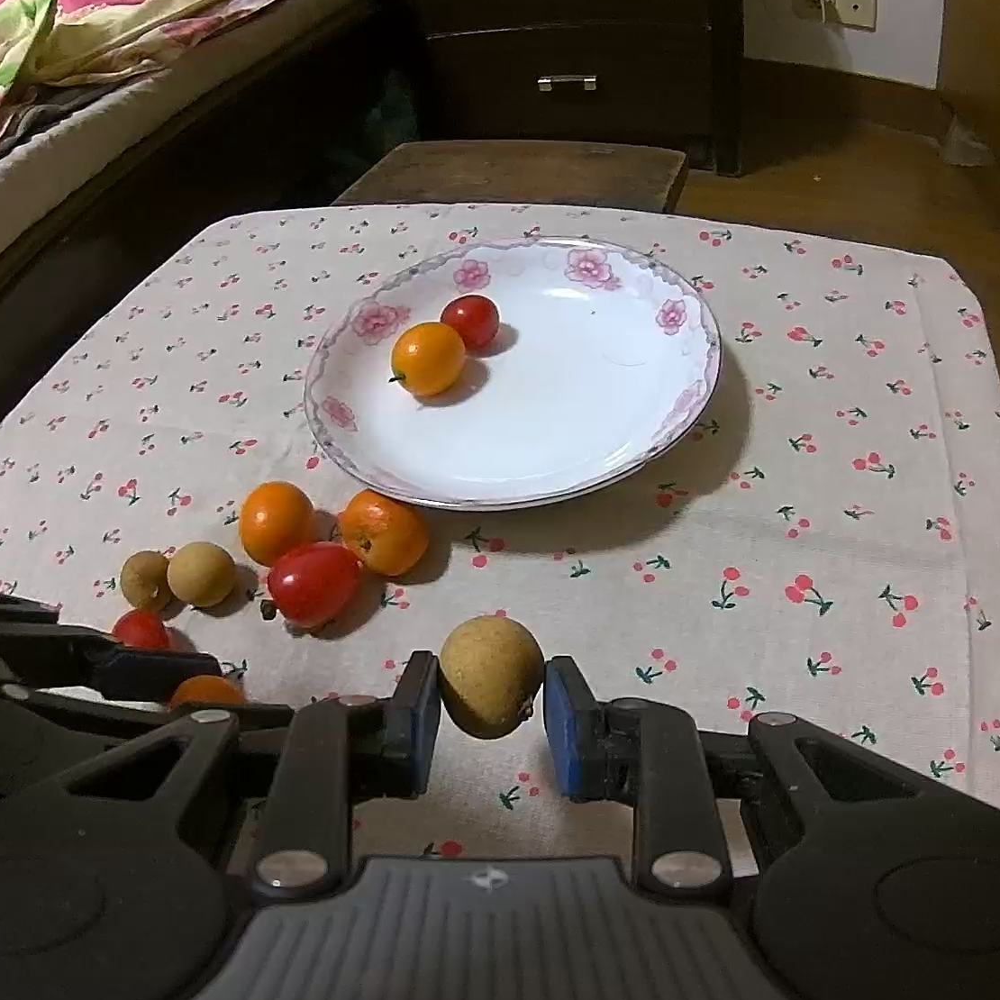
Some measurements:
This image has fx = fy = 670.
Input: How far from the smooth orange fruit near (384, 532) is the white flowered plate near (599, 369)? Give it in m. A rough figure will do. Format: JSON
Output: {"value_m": 0.13}
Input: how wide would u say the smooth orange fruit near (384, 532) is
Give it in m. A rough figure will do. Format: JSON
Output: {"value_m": 0.03}
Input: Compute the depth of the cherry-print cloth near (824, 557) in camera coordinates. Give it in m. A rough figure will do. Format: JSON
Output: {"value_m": 0.23}
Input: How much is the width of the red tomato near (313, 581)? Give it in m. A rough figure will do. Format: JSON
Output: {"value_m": 0.04}
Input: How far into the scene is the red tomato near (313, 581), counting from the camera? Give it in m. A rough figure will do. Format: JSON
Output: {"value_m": 0.24}
